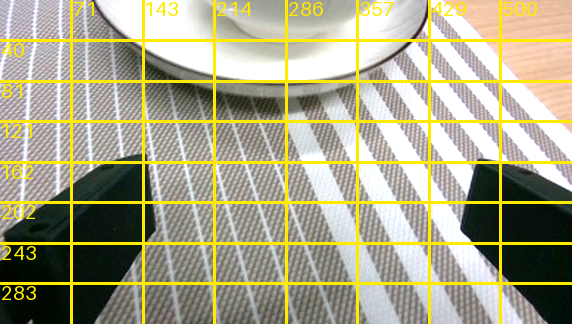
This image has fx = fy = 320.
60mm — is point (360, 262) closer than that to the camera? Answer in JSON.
{"estimate": false}
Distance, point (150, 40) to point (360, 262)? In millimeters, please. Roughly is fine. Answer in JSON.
{"estimate_mm": 147}
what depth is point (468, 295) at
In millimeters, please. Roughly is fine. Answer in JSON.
{"estimate_mm": 124}
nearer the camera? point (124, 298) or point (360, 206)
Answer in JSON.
{"estimate": "point (124, 298)"}
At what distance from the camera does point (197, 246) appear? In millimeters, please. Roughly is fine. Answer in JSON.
{"estimate_mm": 122}
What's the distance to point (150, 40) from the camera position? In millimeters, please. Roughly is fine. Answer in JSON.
{"estimate_mm": 162}
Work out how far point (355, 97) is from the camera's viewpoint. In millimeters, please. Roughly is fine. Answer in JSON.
{"estimate_mm": 170}
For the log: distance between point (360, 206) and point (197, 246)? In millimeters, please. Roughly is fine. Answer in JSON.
{"estimate_mm": 69}
